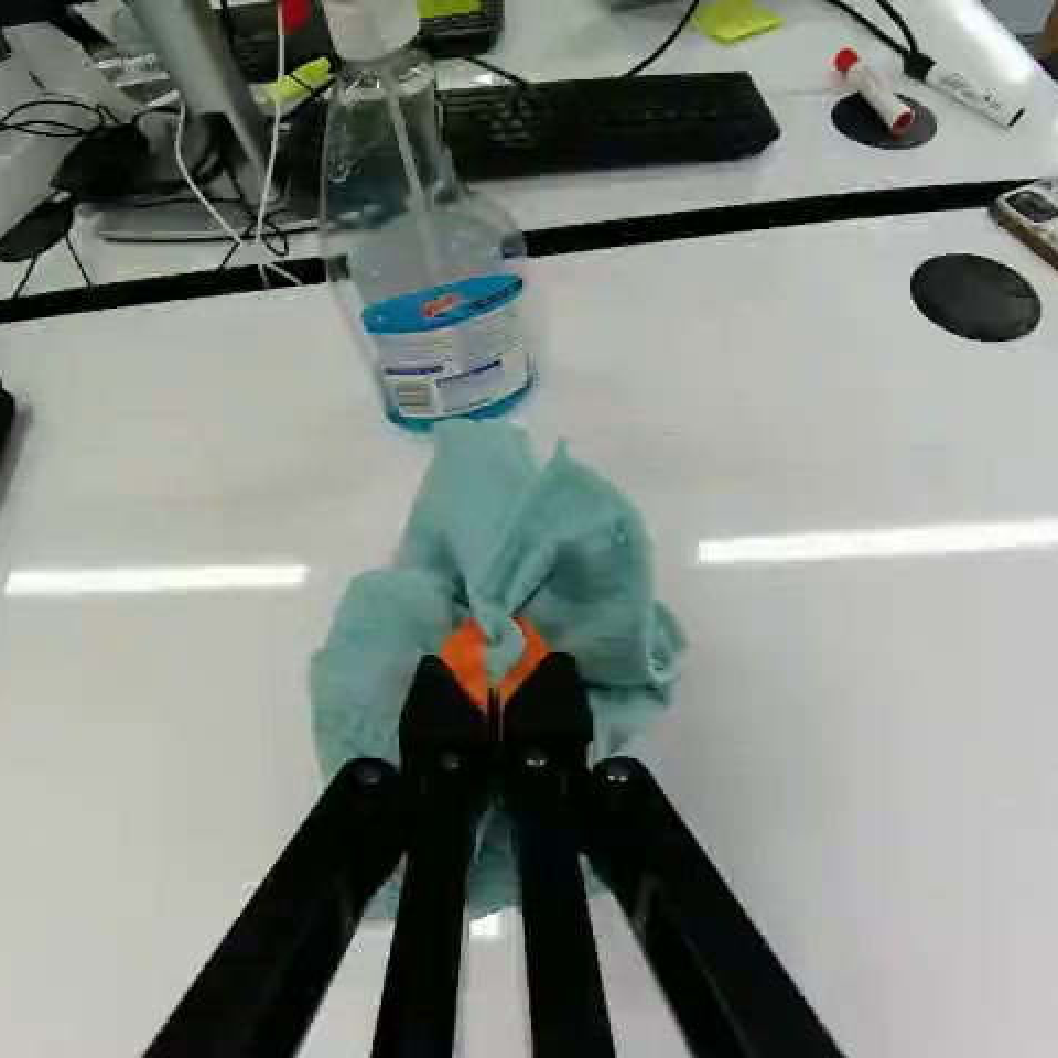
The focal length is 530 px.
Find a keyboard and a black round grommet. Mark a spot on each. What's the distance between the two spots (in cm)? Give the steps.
Keyboard: pixel (554, 126), depth ≈ 46.2 cm
Black round grommet: pixel (970, 296), depth ≈ 38.4 cm
Offset across the image ≈ 35.4 cm
Depth offset = 46.2 - 38.4 = 7.8 cm
Straight-line distance = √(offset across the image² + depth offset²) = √(35.4² + 7.8²) = 36.2 cm
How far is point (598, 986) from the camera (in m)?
0.083
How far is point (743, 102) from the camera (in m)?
0.460
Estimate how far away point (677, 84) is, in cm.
48.2
